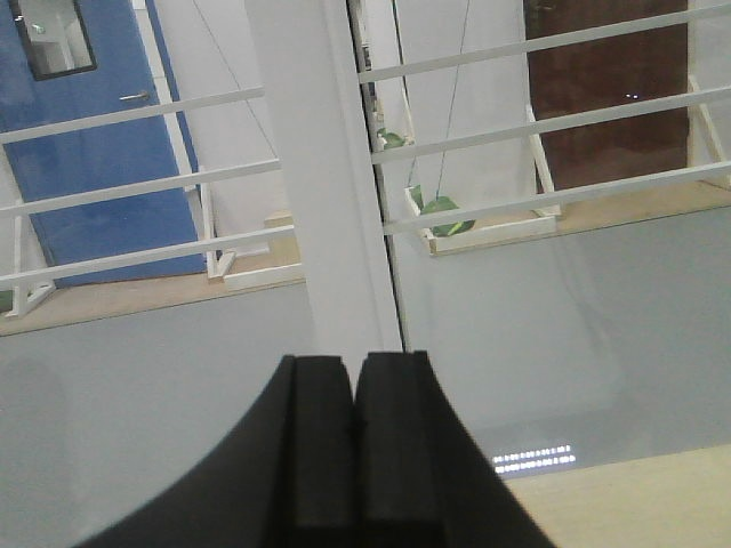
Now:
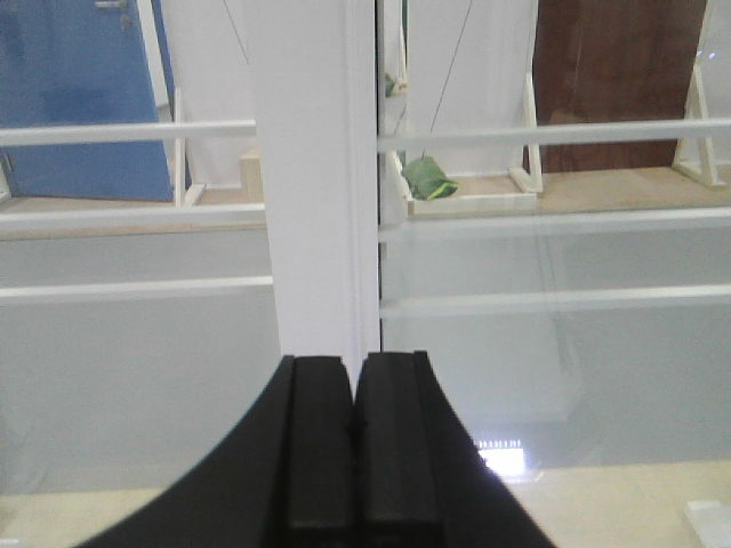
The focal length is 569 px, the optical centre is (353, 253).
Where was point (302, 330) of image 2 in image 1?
[322, 239]
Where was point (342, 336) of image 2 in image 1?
[356, 241]
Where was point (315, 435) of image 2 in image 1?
on the gripper
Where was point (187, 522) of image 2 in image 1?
on the gripper
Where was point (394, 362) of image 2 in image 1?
on the gripper
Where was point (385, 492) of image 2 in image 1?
on the gripper
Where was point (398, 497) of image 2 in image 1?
on the gripper
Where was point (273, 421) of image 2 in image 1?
on the gripper
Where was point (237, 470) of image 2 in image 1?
on the gripper
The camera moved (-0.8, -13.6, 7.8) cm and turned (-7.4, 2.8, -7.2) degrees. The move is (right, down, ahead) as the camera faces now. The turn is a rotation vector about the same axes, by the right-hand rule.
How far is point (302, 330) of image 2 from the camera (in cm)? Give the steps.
Match in image 1: (322, 239)
Lens distortion: small
Corrected for the turn = (322, 239) rotated by (7.4, -2.8, 7.2) degrees = (300, 159)
Shift in y = 159 - 330 = -171 px
Pixels from centre = 159 - 253 = -94 px
Depth = (focal length * move down - pixels from centre * move ahead) / shift = (569 * (-13.6) - (-94) * 7.8) / (-171) = (-7738.4 - (-733.2)) / (-171) = -7005.2 / (-171) = 41.0 cm
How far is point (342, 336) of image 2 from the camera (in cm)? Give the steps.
Match in image 1: (356, 241)
Lens distortion: small
Corrected for the turn = (356, 241) rotated by (7.4, -2.8, 7.2) degrees = (334, 166)
Shift in y = 166 - 336 = -170 px
Pixels from centre = 166 - 253 = -87 px
Depth = (focal length * move down - pixels from centre * move ahead) / shift = (569 * (-13.6) - (-87) * 7.8) / (-170) = (-7738.4 - (-678.6)) / (-170) = -7059.8 / (-170) = 41.5 cm
